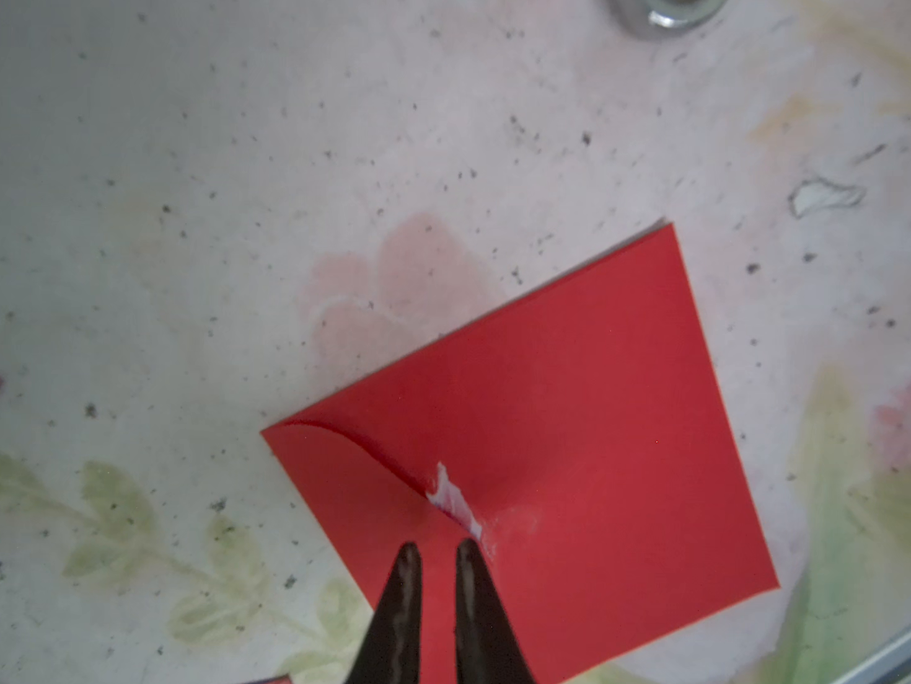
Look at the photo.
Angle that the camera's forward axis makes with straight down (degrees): 17 deg
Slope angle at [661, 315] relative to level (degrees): 1 deg
